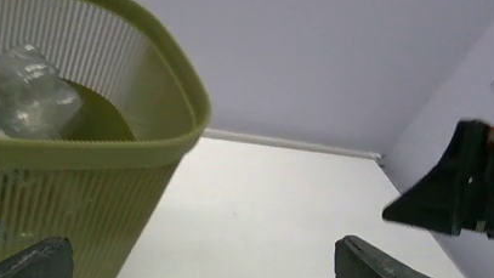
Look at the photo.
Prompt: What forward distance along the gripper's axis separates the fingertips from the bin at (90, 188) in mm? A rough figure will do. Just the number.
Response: 107

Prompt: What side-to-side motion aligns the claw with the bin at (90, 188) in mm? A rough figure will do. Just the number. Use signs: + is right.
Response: -76

